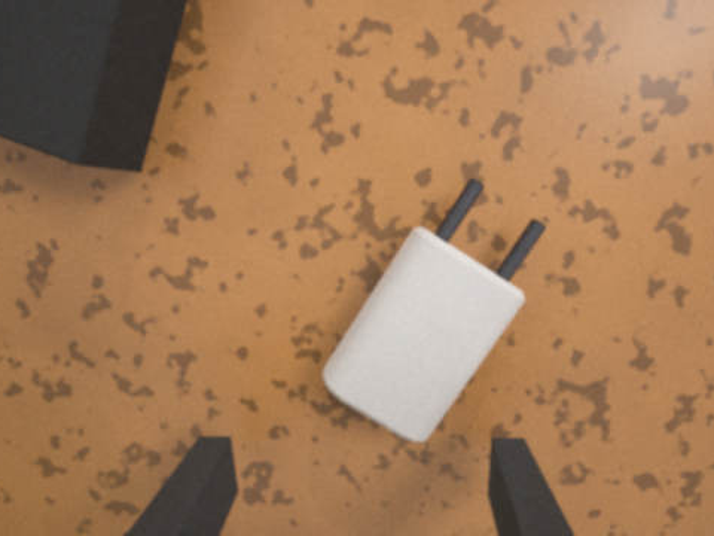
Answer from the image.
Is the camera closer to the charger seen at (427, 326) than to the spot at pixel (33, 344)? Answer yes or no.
yes

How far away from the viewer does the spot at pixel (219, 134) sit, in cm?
12.3 cm

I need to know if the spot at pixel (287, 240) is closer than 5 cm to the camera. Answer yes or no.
no

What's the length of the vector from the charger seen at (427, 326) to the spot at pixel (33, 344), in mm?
118 mm

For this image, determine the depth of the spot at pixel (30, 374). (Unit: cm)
13.9 cm

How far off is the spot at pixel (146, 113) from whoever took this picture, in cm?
11.8 cm

